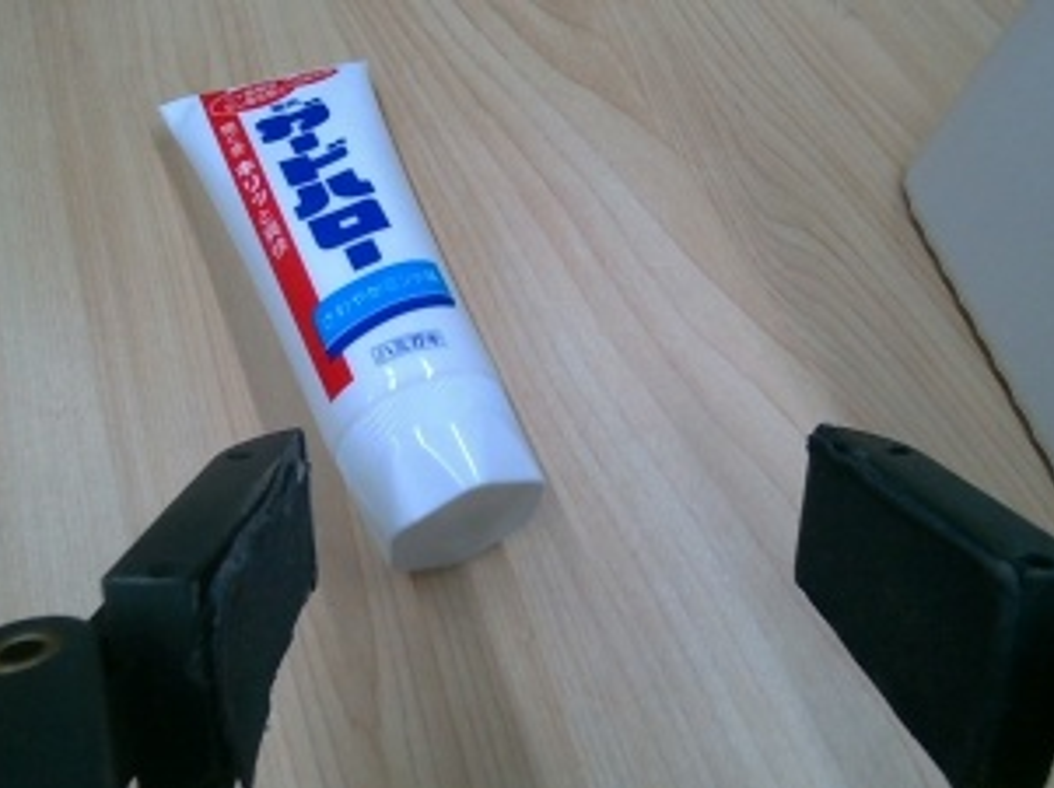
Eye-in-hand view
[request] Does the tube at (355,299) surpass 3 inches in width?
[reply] no
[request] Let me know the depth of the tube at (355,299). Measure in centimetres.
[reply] 15.9 centimetres
